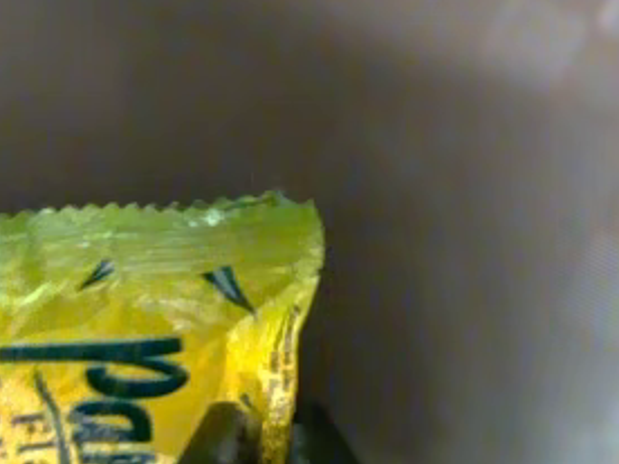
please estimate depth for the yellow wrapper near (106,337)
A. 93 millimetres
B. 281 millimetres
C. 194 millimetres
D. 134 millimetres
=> A
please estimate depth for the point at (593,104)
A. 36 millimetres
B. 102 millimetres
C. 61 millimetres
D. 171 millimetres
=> B
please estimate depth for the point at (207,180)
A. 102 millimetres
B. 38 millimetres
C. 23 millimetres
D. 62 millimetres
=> A
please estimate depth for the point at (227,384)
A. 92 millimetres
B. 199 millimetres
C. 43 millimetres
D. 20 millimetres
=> A
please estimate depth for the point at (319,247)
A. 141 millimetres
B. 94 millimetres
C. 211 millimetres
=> B
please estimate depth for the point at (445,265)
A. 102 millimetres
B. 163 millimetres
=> A
